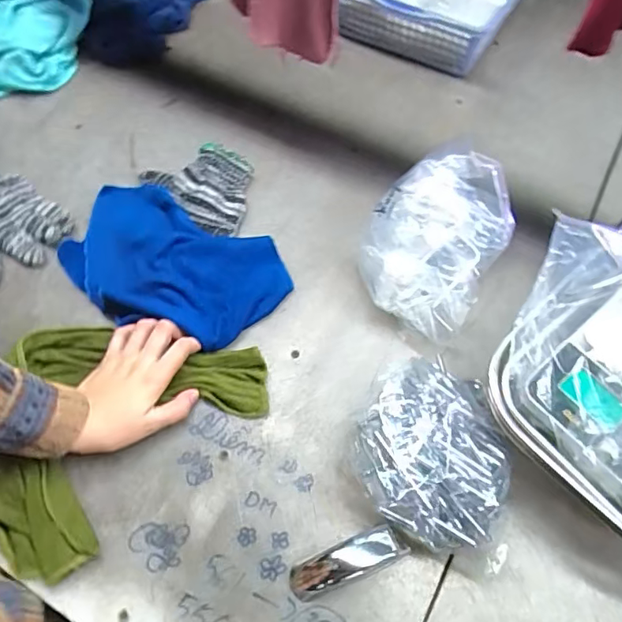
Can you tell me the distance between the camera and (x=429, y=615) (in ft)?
1.53

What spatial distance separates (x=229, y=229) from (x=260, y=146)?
0.531ft

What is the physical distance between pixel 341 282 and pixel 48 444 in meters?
0.34

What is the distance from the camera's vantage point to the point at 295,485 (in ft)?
1.68

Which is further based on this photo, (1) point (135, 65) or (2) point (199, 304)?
(1) point (135, 65)

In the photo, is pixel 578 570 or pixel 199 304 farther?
pixel 199 304

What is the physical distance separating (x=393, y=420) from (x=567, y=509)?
19.0 centimetres

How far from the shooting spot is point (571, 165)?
763 millimetres

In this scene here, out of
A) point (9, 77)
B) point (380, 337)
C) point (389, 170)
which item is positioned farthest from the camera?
point (9, 77)

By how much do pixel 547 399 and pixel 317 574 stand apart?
0.26 metres

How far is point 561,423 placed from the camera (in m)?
0.49

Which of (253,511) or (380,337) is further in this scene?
(380,337)

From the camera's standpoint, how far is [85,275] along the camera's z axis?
615mm

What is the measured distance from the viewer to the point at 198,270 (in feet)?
1.99

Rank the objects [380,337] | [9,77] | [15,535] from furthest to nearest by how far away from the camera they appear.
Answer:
1. [9,77]
2. [380,337]
3. [15,535]

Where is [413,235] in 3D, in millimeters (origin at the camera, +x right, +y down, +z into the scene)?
(108, -80, 561)

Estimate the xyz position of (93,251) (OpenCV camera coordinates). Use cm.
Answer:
(-26.1, -7.2, 63.6)

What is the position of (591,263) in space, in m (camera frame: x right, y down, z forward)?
(0.271, -0.046, 0.512)

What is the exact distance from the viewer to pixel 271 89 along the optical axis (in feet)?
2.54

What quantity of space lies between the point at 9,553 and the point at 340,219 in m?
0.49

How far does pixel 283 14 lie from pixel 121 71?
0.35m

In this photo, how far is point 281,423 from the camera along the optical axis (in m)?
0.54

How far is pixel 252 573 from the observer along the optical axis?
1.555 ft
